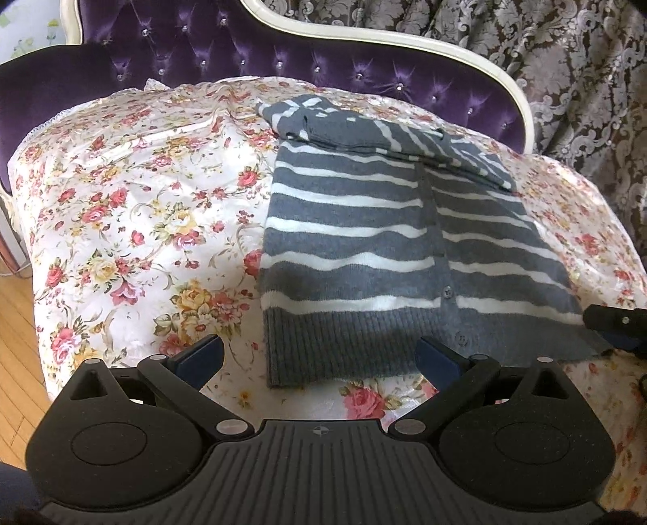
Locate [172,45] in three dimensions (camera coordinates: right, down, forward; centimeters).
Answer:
(-34.4, -52.4, 49.6)

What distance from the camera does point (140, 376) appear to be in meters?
0.080

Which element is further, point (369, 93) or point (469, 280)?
point (369, 93)

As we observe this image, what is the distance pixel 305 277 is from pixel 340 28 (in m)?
0.656

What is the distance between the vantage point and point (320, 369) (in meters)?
0.149

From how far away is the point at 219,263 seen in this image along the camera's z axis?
21.0cm

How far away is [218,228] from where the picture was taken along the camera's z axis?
0.759ft

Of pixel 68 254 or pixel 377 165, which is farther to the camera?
pixel 377 165

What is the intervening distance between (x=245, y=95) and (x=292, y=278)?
1.384 ft

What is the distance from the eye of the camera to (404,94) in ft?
1.883

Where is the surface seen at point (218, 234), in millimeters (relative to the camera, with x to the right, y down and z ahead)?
(-80, -27, 227)

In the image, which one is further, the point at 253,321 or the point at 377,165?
the point at 377,165

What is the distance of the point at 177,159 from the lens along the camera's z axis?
28.1 centimetres

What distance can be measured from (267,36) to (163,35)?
251mm

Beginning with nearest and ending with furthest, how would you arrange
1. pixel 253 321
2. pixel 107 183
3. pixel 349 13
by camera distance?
pixel 253 321, pixel 107 183, pixel 349 13

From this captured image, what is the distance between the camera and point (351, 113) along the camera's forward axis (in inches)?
15.83

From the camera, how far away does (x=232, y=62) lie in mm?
562

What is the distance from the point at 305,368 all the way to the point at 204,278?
9.9cm

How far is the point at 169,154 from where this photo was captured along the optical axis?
28.4 centimetres

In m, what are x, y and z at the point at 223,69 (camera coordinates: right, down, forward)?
(-0.226, -0.472, 0.569)

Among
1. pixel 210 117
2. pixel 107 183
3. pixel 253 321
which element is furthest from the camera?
pixel 210 117

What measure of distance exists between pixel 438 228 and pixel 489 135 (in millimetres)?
554

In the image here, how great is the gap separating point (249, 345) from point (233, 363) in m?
0.015
